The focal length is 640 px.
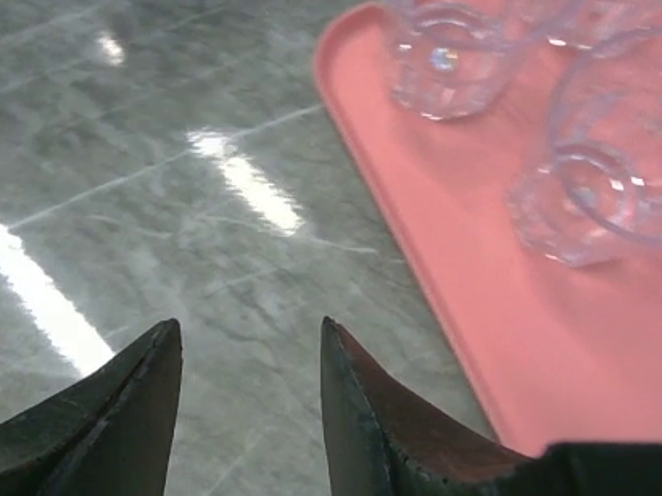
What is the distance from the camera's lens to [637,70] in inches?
13.32

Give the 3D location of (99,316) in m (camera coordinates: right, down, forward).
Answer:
(-0.119, 0.035, 0.315)

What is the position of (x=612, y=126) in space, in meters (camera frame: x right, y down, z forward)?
(0.141, -0.061, 0.332)

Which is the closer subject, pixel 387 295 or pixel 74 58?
pixel 387 295

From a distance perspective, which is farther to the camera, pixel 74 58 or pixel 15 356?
pixel 74 58

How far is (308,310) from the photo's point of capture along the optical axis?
0.32m

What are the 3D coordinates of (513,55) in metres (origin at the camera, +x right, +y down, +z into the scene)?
(0.094, -0.100, 0.340)

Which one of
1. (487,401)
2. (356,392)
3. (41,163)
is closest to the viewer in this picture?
(356,392)

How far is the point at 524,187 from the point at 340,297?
107 millimetres

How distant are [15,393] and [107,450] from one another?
0.872ft

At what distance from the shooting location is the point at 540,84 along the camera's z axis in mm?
337

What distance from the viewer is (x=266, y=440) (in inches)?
11.95

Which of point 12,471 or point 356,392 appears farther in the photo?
point 356,392

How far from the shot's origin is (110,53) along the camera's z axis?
0.34m

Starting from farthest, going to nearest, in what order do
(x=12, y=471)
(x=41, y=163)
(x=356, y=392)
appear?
(x=41, y=163)
(x=356, y=392)
(x=12, y=471)

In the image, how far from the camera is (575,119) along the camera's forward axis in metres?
0.33

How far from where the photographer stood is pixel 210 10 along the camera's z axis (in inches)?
13.75

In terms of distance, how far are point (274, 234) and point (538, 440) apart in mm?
159

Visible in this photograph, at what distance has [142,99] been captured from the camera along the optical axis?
1.111 ft

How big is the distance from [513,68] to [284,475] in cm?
23.6

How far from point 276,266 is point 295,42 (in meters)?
0.12

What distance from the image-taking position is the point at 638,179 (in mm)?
327
